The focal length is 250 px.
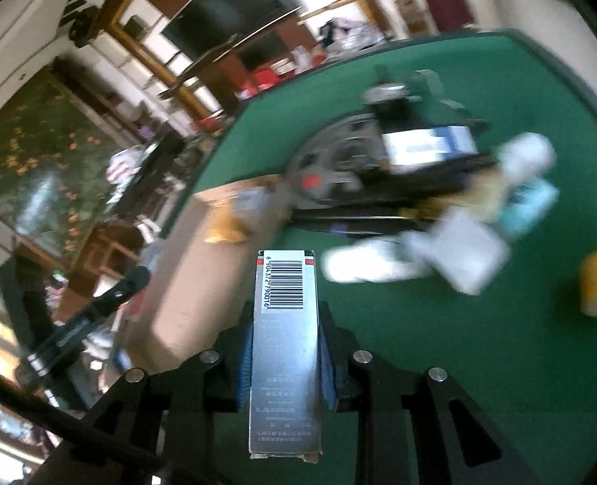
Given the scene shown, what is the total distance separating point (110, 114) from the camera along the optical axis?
7.197ft

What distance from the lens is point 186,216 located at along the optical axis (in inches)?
15.48

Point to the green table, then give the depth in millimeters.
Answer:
(440, 346), 145 millimeters

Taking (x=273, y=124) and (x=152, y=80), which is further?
(x=152, y=80)

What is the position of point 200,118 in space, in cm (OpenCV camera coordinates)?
(-111.5, -145.7, 249.2)

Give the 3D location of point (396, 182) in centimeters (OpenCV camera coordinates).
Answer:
(8.8, -5.4, 20.6)

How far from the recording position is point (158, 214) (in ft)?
6.915

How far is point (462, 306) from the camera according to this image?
14.9 centimetres

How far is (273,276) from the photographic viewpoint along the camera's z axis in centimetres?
11.3

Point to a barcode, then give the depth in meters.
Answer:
(284,284), 0.110 meters

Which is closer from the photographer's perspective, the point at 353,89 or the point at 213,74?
the point at 353,89

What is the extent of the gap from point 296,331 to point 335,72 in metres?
0.589

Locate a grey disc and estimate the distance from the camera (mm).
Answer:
(330, 167), 307 mm

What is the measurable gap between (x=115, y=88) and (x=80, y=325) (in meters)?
3.622

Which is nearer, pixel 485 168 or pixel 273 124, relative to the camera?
pixel 485 168

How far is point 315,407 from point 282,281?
0.188 ft

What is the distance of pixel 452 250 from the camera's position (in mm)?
149

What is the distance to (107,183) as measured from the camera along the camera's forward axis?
224.6 cm

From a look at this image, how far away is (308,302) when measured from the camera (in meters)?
0.106

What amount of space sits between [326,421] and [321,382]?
107 millimetres
